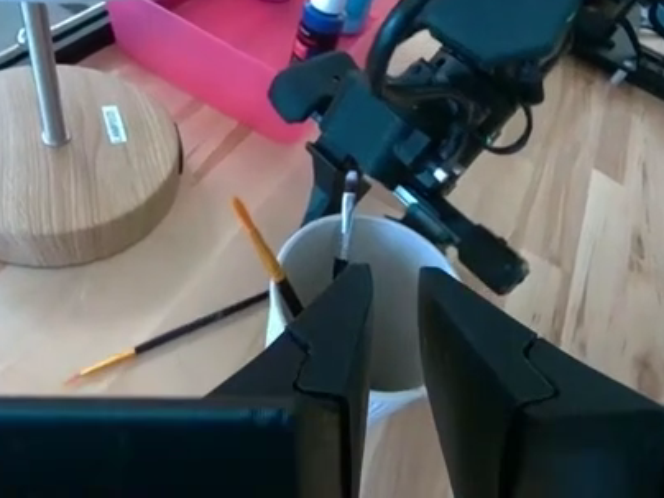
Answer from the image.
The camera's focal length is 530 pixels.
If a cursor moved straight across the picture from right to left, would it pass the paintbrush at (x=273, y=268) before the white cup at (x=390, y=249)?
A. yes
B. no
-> B.
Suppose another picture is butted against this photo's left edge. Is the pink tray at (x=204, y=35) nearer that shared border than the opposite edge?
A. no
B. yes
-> B.
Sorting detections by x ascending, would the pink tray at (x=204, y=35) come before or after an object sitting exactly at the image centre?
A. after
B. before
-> B.
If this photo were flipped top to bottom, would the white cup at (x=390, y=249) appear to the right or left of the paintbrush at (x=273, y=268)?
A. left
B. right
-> B.
